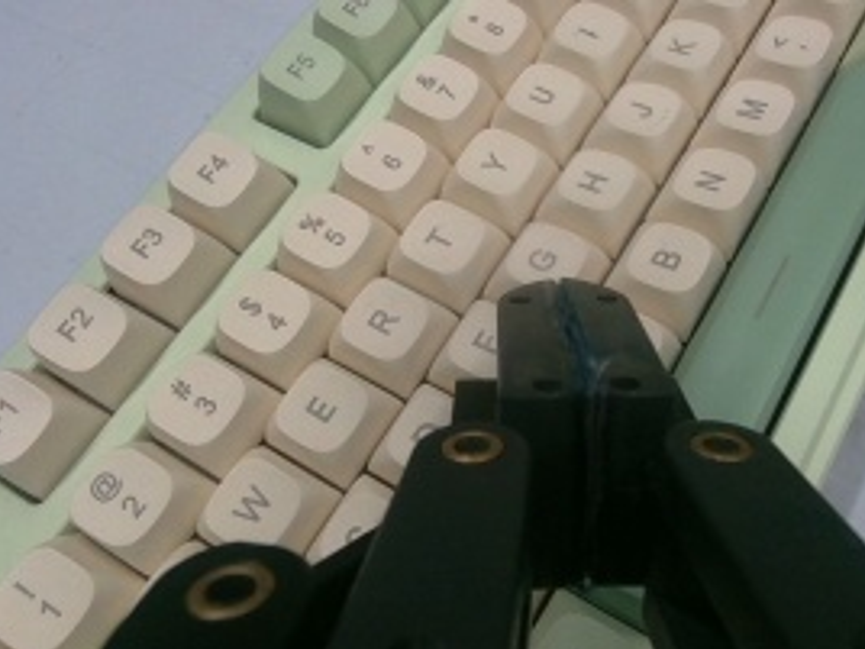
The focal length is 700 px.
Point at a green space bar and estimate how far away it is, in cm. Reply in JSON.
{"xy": [750, 343], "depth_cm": 11.5}
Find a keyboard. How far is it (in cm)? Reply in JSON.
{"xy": [692, 153], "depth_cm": 13.5}
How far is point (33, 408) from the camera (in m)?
0.117
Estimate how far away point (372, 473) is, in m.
0.116
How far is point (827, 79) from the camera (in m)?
0.140
